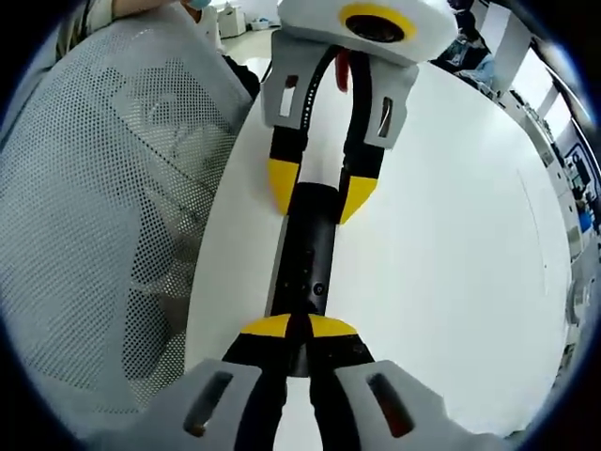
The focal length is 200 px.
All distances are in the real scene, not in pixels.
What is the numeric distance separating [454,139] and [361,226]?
0.828 ft

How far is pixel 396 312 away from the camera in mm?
138

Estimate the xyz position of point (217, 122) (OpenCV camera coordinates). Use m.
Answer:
(-0.100, -0.127, 0.205)

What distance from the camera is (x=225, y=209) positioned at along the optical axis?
168 mm

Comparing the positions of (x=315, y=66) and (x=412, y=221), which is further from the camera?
(x=412, y=221)

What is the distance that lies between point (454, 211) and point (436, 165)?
0.210 ft

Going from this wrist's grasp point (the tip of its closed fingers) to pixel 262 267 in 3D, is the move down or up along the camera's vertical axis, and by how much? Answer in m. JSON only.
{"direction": "up", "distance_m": 0.023}

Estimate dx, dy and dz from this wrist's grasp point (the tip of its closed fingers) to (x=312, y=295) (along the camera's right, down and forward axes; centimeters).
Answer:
(-0.2, -0.5, 1.0)

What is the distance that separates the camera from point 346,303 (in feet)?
0.463

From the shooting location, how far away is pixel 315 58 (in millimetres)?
82

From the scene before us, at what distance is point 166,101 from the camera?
14.0 centimetres

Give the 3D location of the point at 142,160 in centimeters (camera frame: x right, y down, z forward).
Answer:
(-14.1, -5.9, 12.9)

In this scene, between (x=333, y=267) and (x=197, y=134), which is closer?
(x=333, y=267)

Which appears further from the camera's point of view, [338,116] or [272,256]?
[338,116]

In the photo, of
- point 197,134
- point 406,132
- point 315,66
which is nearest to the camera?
point 315,66

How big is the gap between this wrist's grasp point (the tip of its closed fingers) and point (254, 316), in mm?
47

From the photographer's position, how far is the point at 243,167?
18.5cm

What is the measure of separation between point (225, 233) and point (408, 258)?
161 millimetres

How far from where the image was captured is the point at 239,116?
23.0cm

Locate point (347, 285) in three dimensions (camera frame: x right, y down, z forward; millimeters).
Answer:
(38, 46, 147)

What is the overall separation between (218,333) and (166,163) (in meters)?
0.162

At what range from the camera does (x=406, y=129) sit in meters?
0.219

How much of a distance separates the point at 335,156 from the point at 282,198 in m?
0.085

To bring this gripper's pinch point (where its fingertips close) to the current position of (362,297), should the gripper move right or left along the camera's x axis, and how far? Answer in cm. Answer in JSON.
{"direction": "right", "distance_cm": 3.9}

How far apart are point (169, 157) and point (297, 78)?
14.5 cm

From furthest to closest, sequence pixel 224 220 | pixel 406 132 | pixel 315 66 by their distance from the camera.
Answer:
pixel 406 132
pixel 224 220
pixel 315 66

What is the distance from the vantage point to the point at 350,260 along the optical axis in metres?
0.154
